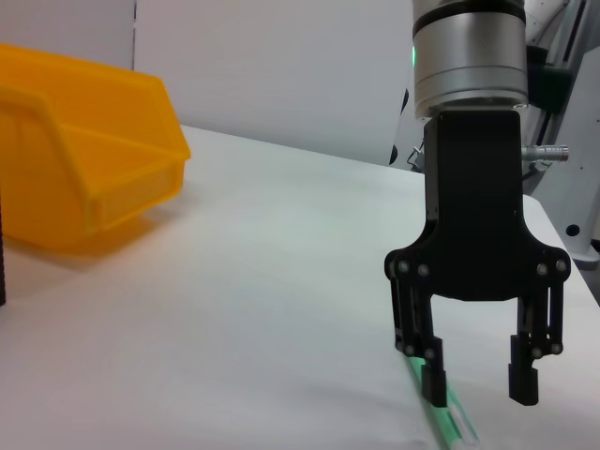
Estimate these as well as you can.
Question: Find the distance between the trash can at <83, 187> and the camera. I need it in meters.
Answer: The depth is 0.379 meters.

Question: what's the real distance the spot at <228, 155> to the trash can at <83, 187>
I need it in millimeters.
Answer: Somewhere around 362 millimeters.

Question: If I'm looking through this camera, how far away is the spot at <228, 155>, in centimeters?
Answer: Roughly 73.0 centimeters.

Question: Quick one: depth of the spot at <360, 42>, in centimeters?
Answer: 77.1 centimeters, roughly.

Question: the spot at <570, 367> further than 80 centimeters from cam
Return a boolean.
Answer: false

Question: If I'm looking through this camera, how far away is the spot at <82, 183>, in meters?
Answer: 0.379 meters or so.

